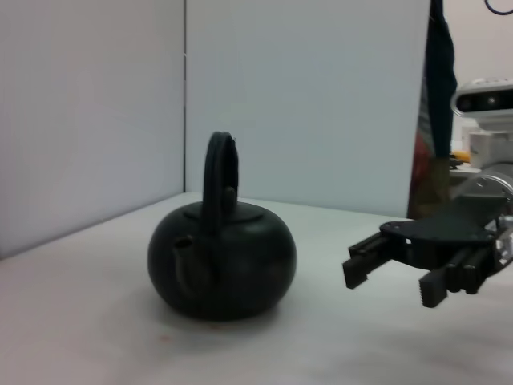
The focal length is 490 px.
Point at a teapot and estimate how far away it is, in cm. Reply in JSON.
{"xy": [221, 253], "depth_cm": 38.8}
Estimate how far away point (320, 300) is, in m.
0.468
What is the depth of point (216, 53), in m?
0.844
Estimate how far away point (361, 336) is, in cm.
40.4
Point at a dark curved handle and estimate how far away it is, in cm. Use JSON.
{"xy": [221, 162], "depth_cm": 39.9}
